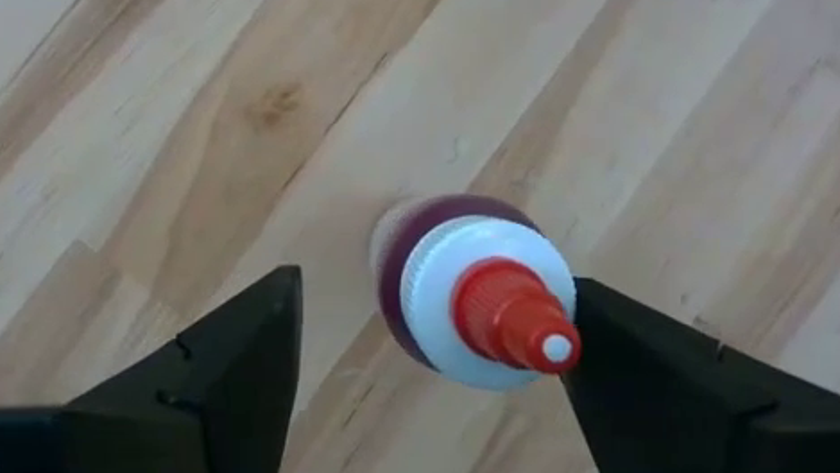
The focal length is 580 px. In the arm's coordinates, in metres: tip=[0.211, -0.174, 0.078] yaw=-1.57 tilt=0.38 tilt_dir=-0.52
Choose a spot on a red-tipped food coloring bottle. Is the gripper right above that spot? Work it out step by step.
Red-tipped food coloring bottle: pixel (470, 296)
Spot straight below the gripper: (434, 296)
Offset right in the image ≈ -0.001 m
Offset up in the image ≈ 0.004 m
Image right, in the arm's axes = (cos(yaw), sin(yaw)) = (cos(-1.57), sin(-1.57)) = (0.001, -1.000)
Image up, in the arm's axes = (-sin(yaw), cos(yaw)) = (1.000, 0.001)
Move = offset right · image right + offset up · image up = -0.001 · (0.001, -1.000) + 0.004 · (1.000, 0.001) = (0.004, 0.001) m
New position = tip + move = (0.211, -0.174) + (0.004, 0.001) = (0.215, -0.173) m
Length of the move = √(0.004² + 0.001²) = 0.004 m
Lined up (within 0.02 m)? 0.004 < 0.02, so yes
